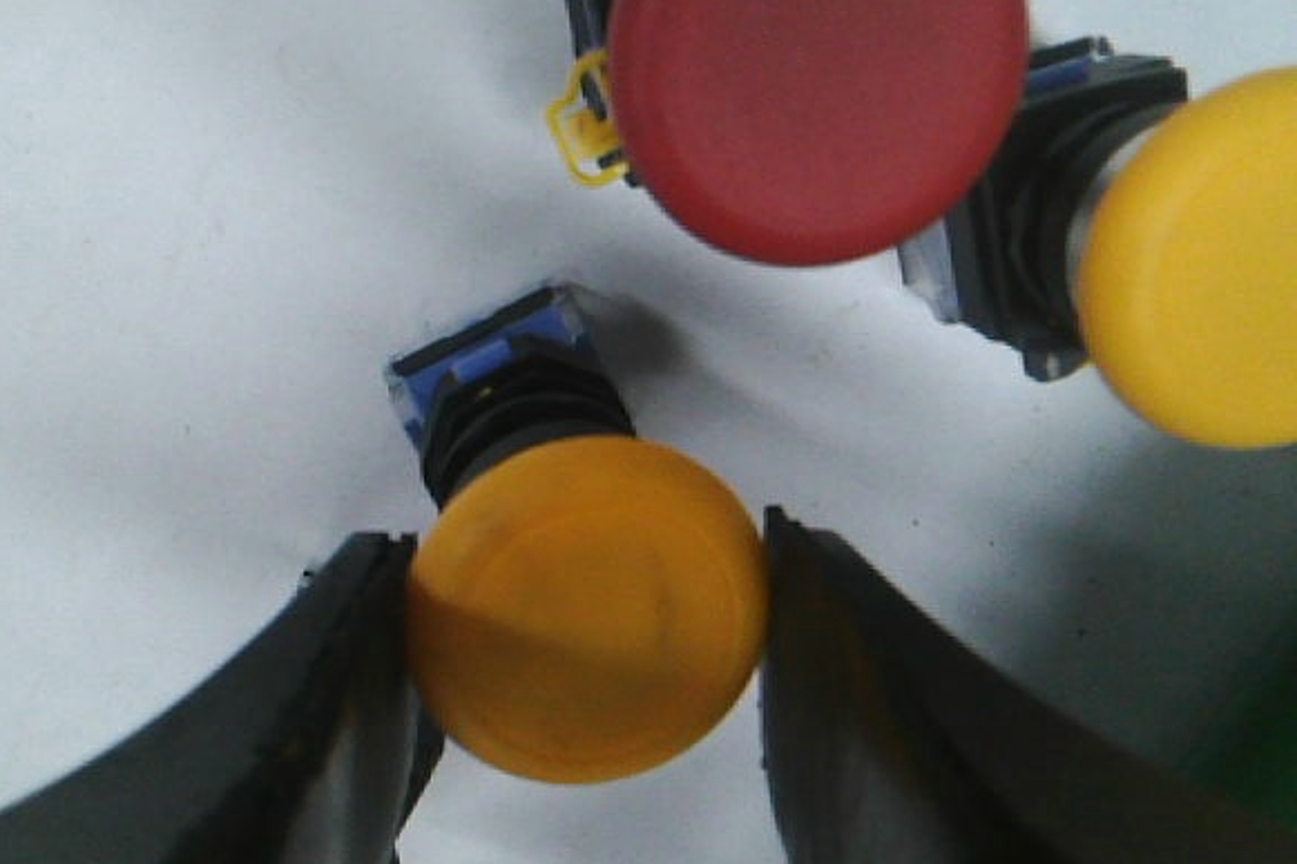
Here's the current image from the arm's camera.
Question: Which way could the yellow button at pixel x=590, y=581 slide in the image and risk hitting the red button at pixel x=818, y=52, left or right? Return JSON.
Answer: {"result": "right"}

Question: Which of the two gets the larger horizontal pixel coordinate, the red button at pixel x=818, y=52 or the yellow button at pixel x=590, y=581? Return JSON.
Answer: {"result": "the red button"}

